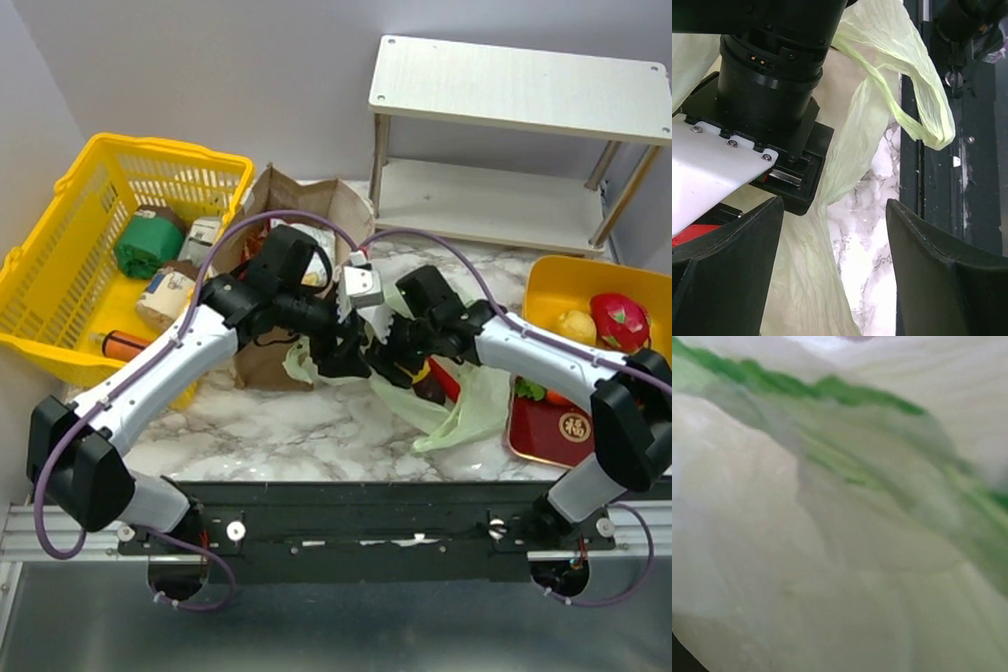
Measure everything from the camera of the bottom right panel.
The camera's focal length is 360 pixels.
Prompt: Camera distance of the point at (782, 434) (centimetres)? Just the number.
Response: 17.7

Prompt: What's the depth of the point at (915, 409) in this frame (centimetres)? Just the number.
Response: 18.1

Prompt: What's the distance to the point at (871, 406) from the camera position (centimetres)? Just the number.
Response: 18.0

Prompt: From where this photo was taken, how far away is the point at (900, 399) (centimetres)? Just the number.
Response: 18.1

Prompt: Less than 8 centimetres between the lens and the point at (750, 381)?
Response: Nope

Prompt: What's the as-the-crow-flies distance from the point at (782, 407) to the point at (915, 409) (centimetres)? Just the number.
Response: 6.7

